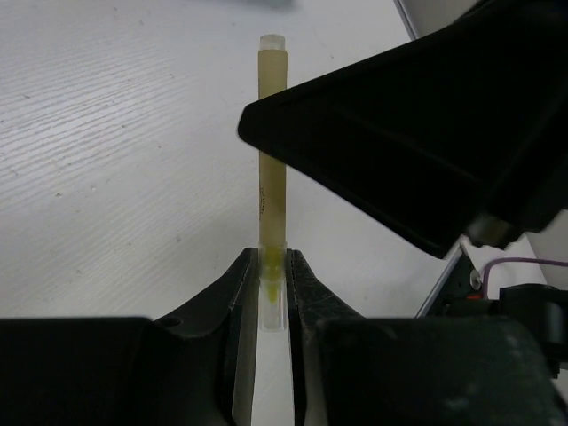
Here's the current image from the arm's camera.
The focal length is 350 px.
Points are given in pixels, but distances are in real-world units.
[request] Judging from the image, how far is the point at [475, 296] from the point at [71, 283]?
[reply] 48.7 cm
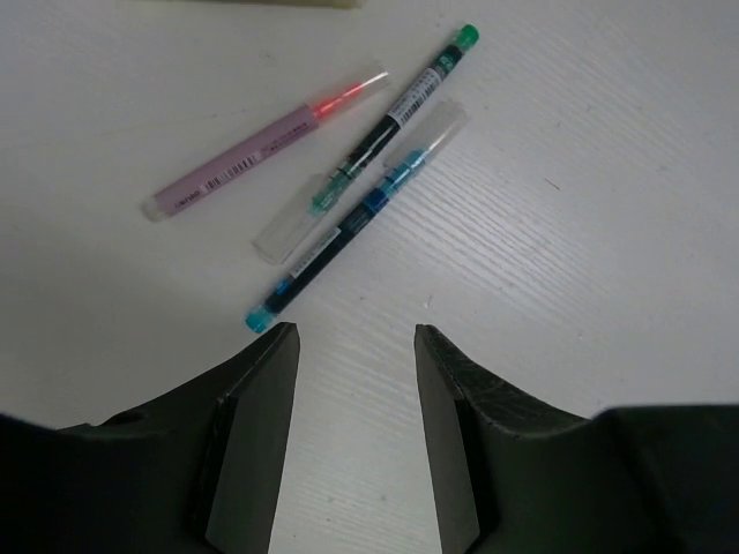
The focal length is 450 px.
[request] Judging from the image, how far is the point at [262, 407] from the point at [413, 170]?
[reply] 14.2 cm
